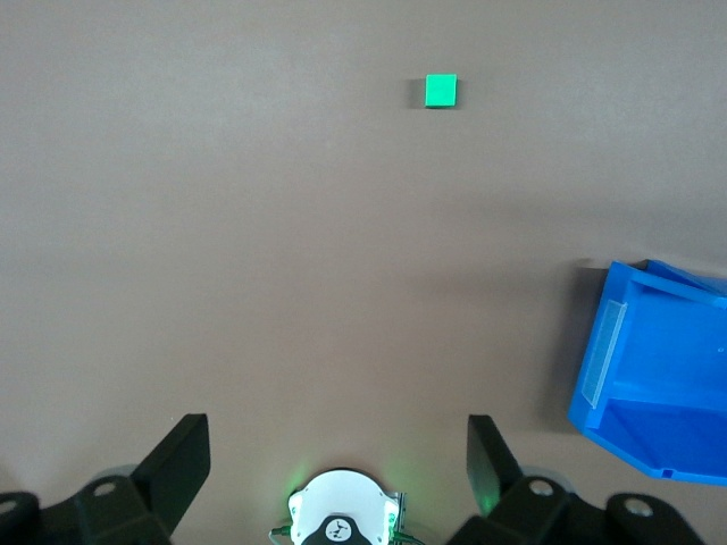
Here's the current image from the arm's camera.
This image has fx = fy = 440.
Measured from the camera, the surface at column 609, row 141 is 57 cm away.
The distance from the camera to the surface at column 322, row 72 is 56 cm.
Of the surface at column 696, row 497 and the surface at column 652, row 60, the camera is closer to the surface at column 652, row 60.
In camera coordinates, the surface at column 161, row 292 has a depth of 66 cm.
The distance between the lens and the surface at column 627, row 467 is 71 cm.
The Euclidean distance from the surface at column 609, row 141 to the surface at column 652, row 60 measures 10 cm.
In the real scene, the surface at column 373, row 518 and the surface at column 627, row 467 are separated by 42 cm, point to point.
